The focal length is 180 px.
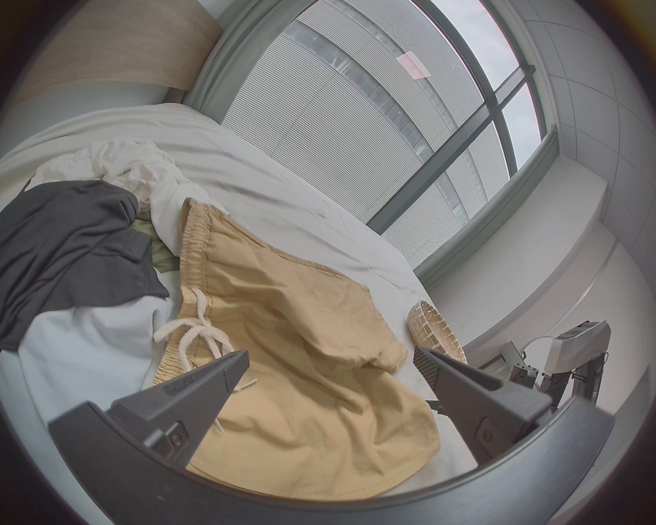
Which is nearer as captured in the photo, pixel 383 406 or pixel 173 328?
pixel 173 328

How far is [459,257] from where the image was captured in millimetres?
1600

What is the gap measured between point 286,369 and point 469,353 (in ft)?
8.277

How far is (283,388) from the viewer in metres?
0.175

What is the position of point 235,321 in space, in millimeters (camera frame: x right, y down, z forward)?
(-103, 67, 180)

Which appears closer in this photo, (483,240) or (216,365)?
(216,365)

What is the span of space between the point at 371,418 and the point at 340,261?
0.388 metres

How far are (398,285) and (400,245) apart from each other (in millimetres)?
902

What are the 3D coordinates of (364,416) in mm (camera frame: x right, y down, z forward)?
(56, 233, 211)

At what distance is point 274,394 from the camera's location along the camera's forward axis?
0.165 m

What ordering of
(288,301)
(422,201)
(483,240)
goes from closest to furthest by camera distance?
1. (288,301)
2. (422,201)
3. (483,240)

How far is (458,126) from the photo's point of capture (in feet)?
3.293

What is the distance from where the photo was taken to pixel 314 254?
44.1 centimetres

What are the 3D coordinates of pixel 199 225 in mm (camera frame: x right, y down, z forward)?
(-143, -41, 169)

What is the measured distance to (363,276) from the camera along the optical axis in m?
0.558

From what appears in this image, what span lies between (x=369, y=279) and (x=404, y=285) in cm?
36.7

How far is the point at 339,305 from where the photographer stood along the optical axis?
36.6cm

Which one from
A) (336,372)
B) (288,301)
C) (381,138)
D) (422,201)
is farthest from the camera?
(422,201)

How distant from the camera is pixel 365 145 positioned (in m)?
1.055

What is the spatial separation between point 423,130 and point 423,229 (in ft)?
2.738

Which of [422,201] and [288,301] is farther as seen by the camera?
[422,201]

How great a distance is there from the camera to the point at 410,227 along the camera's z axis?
1.443 meters

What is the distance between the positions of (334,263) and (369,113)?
1095mm
